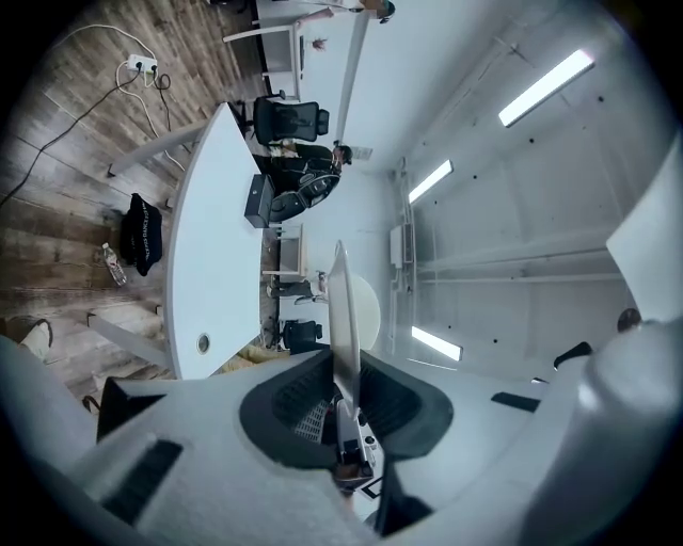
For the spot at <432, 146> versus the spot at <431, 321>, the deeper object is the spot at <431, 321>.
The camera is separated from the spot at <397, 252> by 348 cm.
The spot at <366, 258> appears at a camera distance of 384 cm.
